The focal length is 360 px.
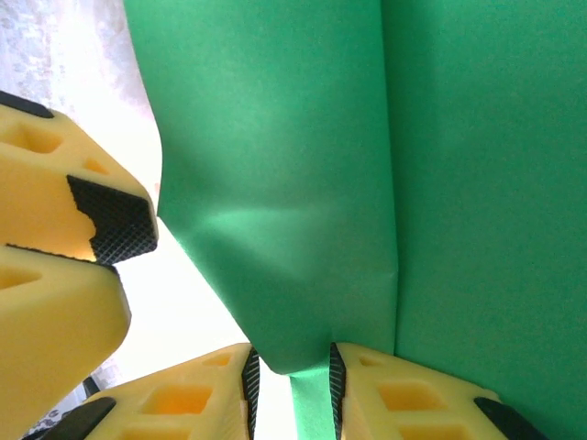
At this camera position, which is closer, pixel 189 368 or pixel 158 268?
pixel 189 368

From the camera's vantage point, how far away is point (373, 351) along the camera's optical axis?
0.082m

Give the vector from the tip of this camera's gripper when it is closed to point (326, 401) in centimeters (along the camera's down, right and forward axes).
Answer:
(1.4, 0.8, 0.5)

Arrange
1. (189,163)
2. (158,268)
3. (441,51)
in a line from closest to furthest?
(441,51), (189,163), (158,268)

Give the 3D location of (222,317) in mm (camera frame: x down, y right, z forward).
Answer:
(37, -28, 143)

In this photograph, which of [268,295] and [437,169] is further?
[268,295]

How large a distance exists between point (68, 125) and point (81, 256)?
0.032m

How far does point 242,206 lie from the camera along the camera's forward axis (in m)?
0.078

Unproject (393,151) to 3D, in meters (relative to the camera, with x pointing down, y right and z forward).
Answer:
(-0.014, 0.019, 0.067)

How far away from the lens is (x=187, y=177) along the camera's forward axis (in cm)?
7.9

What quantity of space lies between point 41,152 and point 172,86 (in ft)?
0.124

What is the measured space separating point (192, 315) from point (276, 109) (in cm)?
12.4

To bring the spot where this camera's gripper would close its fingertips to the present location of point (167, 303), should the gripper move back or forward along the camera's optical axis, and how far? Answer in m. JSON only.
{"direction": "forward", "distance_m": 0.092}

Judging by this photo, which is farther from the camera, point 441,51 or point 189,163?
point 189,163

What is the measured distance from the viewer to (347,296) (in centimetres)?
8.0

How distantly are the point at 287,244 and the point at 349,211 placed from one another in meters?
0.015

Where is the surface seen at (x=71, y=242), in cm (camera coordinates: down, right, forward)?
(0.4, -5.0, 8.1)

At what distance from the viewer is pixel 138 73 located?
0.147 m

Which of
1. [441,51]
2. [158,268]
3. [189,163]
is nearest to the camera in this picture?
[441,51]

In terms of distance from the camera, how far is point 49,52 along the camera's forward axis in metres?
0.242

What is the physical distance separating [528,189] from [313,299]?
48mm

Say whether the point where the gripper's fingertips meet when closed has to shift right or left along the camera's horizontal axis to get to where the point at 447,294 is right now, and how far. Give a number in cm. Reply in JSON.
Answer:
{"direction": "right", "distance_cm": 2.8}

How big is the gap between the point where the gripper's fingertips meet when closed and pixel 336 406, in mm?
15

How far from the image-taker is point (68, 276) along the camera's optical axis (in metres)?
0.054

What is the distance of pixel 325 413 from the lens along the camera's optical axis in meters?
0.100

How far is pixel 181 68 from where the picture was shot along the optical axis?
71 millimetres

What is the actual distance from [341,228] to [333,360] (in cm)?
3.4
